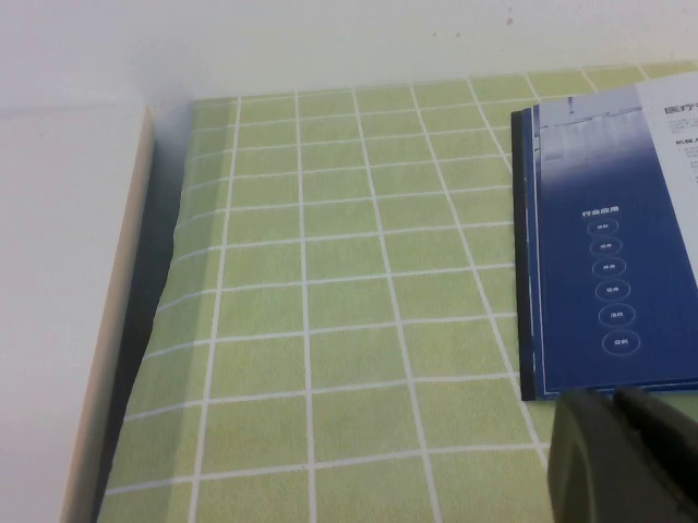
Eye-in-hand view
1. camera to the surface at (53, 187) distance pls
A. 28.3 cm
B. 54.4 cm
B.
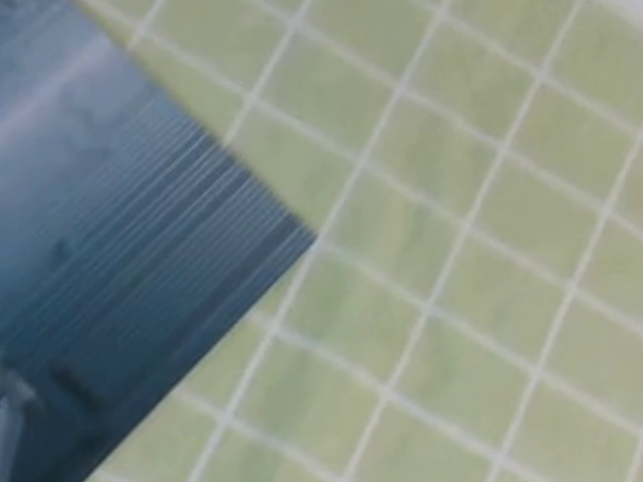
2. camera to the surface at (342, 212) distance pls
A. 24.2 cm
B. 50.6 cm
B.
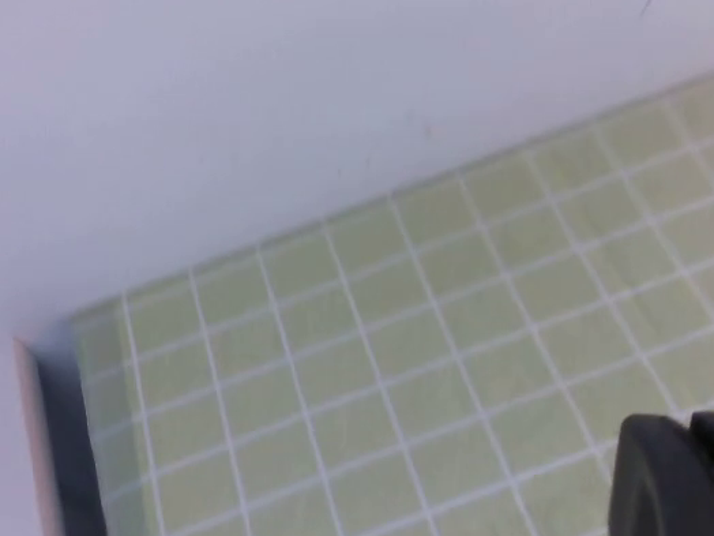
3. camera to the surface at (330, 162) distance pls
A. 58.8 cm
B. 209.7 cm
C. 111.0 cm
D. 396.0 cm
A.
